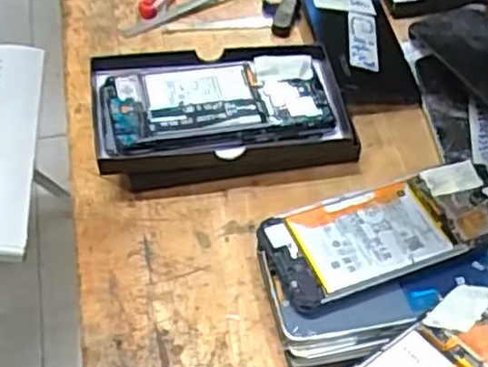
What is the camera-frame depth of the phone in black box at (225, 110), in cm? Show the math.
Opposite edges: (92, 127), (345, 103)
True size across the line of sight ≈ 19.0 cm
Apparent size = √((345 - 92)² + (127 - 103)²) = 254 px
Focal length ≈ 710 px
Depth = focal length · true size / apparent size = 710 · 19.0 / 254 = 53.1 cm
